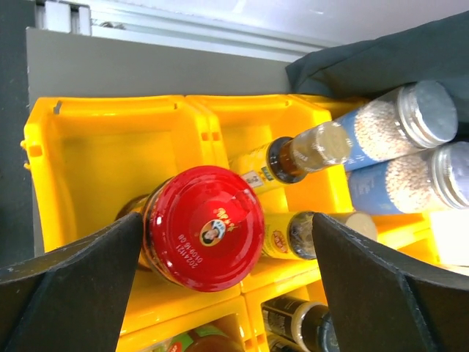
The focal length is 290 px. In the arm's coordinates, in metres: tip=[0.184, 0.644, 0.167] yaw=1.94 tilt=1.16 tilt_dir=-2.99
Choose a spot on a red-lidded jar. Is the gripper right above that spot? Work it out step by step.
Red-lidded jar: at (204, 218)
Where the gripper would land: (227, 217)
Offset right in the picture ~ -0.016 m
Offset up in the picture ~ -0.001 m
Picture right, in the arm's axes = (cos(yaw), sin(yaw)) = (cos(1.94), sin(1.94)) = (-0.361, 0.933)
Picture up, in the arm's axes = (-sin(yaw), cos(yaw)) = (-0.933, -0.361)
Move = offset right * picture right + offset up * picture up = -0.016 * (-0.361, 0.933) + (-0.001) * (-0.933, -0.361) = (0.007, -0.015) m
Target = tip + move = (0.184, 0.644) + (0.007, -0.015) = (0.191, 0.629) m
Length of the move = sqrt(0.007**2 + (-0.015)**2) = 0.017 m
Lined up (within 0.02 m)? 0.017 < 0.02, so yes
